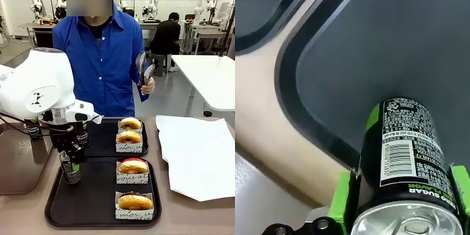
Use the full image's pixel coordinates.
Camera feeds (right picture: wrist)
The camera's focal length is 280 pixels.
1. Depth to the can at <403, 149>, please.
5.3 inches
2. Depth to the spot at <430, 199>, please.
4.1 inches
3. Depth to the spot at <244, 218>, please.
12.0 inches
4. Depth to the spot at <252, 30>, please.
8.4 inches
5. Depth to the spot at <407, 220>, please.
4.2 inches
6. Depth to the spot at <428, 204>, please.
4.0 inches
